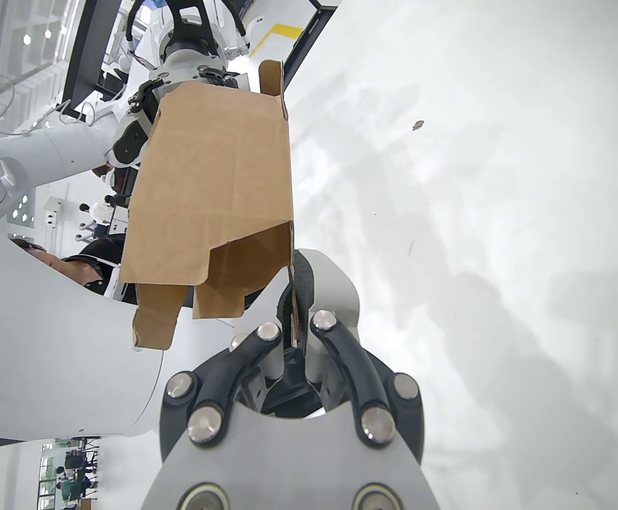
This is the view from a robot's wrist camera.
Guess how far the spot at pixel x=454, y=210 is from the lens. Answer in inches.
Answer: around 9.0 inches
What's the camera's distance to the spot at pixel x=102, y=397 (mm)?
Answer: around 309 millimetres
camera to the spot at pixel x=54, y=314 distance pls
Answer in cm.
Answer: around 28.9 centimetres
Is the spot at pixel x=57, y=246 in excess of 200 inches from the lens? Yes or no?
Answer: no
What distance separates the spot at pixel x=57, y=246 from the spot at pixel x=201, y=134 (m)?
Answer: around 4.669 metres
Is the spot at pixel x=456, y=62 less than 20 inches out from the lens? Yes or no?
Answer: yes
